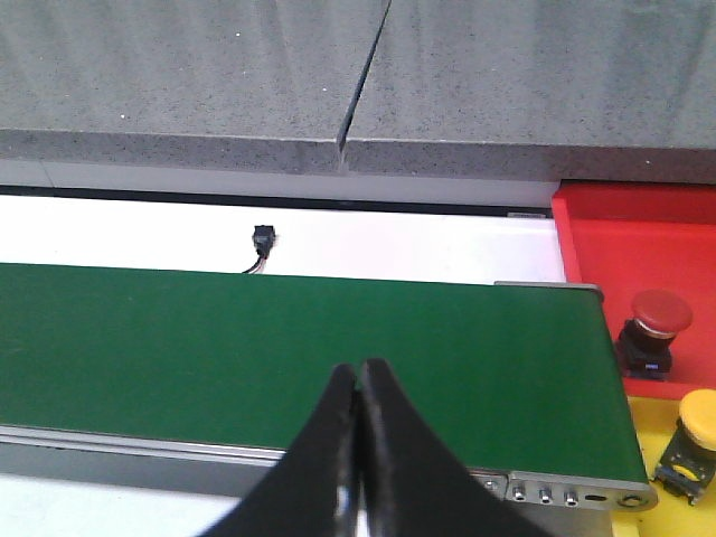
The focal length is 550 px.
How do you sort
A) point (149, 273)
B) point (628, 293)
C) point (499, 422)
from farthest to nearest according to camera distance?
point (628, 293) → point (149, 273) → point (499, 422)

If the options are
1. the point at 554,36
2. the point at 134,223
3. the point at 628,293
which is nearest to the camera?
the point at 628,293

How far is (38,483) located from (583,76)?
642 mm

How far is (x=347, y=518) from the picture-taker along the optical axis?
64 mm

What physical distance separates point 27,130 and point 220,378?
0.41 meters

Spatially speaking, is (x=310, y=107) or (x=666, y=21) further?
(x=666, y=21)

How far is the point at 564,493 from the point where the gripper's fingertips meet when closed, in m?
0.25

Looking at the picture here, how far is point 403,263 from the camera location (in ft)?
1.80

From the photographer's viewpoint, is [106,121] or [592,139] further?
[106,121]

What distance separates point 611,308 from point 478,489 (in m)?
0.47

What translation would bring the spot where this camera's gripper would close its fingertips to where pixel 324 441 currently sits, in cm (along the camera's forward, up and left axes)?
(-3.5, 0.4, 0.7)

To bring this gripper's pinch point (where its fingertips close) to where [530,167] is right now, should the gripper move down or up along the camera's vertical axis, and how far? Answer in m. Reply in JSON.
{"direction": "up", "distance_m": 0.118}

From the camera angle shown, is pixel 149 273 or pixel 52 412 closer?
pixel 52 412

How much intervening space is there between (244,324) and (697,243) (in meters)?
0.44

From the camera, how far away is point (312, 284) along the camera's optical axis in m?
0.43

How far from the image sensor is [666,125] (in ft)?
1.74

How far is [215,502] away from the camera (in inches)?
15.14

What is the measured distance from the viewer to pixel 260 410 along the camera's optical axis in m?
0.36

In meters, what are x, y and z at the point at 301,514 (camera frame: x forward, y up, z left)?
(0.064, -0.030, 0.006)

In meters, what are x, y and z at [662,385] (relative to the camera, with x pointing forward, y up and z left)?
(0.395, -0.092, -0.219)

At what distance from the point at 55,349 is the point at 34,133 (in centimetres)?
31.3

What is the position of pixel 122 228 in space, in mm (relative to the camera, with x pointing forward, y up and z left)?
(620, 30, 260)

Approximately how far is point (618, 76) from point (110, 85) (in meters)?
0.59

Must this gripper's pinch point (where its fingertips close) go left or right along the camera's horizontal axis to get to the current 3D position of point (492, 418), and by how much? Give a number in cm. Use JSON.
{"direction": "right", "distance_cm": 8.2}

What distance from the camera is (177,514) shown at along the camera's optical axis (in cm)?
38.1

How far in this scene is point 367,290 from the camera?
427 millimetres

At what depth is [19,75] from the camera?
0.71m
